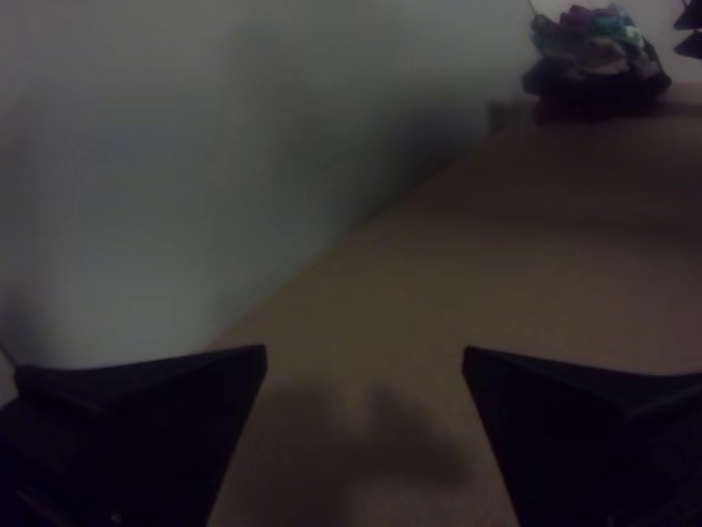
### When you look at this picture and think about how far things are from the camera, which would you say is nearer, the point at <128, 333> or the point at <404, 304>?
point at <404, 304>

### Along the viewing direction, how far away is the point at <105, 182>? (in centimeters) Roughly is fine. Number only.
51

### Estimate the true distance between the point at <401, 93> and the point at <404, 304>. (in centimeters) Roughly is fine. Number only.
60

### How far is the point at <290, 26> located from the point at <84, 350>? (in centimeters) Roughly is fine. Number only.
83

### What is the distance between the point at <128, 333> and the point at <105, 182>, measured point to point? (in centimeters) Roughly is fine. Number only.
31

### Camera-to-point at <290, 26> range? (in centimeters) Roughly is fine. Number only.
58

### Of the two, the point at <468, 224> and the point at <401, 93>, which is closest to the camera?
point at <468, 224>

